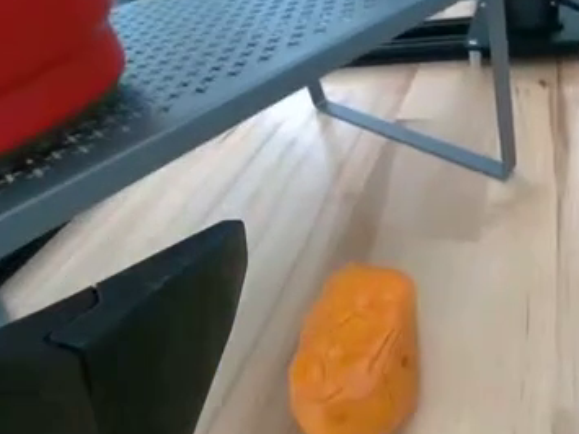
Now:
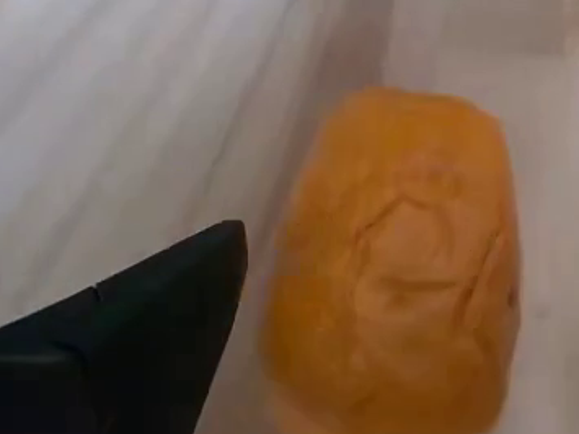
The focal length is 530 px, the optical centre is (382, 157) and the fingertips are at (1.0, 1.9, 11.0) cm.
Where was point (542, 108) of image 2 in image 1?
[459, 272]
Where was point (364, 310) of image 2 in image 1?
[330, 365]
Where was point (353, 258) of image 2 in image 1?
[328, 342]
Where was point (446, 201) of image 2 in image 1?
[373, 316]
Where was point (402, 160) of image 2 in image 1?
[358, 297]
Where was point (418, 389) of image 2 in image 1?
[355, 398]
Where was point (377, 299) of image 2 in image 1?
[336, 360]
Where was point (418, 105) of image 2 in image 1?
[372, 272]
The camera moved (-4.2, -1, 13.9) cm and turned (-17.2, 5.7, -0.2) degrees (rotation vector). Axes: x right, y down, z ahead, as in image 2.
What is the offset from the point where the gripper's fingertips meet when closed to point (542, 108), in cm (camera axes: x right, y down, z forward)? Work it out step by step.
In image 1: (459, 272)
Lens distortion: small
With the camera's turn undone = (459, 272) rotated by (17.2, -5.7, 0.2) degrees = (404, 111)
Disparity in x = 404 − 542 = -138 px
Pixels from centre = 404 − 382 = 22 px
Depth = (focal length × move right − pixels from centre × move ahead) ÷ disparity = (530 × (-4.2) − 22 × 13.9) ÷ (-138) = (-2226 − 305.8) ÷ (-138) = -2531.8 ÷ (-138) = 18.3 cm
Right of the camera = (x − centre x) × depth ÷ focal length = (542 − 382) × 18.3 ÷ 530 = 5.5 cm
Down from the camera = (y − centre y) × depth ÷ focal length = (108 − 157) × 18.3 ÷ 530 = -1.7 cm
Offset = (right, down, depth) − fingertips = (5.5, -1.7, 18.3) − (1.0, 1.9, 11.0) = (4.5, -3.6, 7.3) cm
Between the fingers? no
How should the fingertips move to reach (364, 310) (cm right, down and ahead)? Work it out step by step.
In image 1: (330, 365)
Lens distortion: small
With the camera's turn undone = (330, 365) rotated by (17.2, -5.7, 0.2) degrees = (281, 197)
Disparity in y = 197 − 310 = -113 px
Pixels from centre = 197 − 157 = 40 px
Depth = (focal length × move down − pixels from centre × move ahead) ÷ disparity = (530 × (-1) − 40 × 13.9) ÷ (-113) = (-530 − 556) ÷ (-113) = -1086 ÷ (-113) = 9.6 cm
Right of the camera = (x − centre x) × depth ÷ focal length = (364 − 382) × 9.6 ÷ 530 = -0.3 cm
Down from the camera = (y − centre y) × depth ÷ focal length = (310 − 157) × 9.6 ÷ 530 = 2.8 cm
Offset = (right, down, depth) − fingertips = (-0.3, 2.8, 9.6) − (1.0, 1.9, 11.0) = (-1.3, 0.9, -1.4) cm
Between the fingers? yes
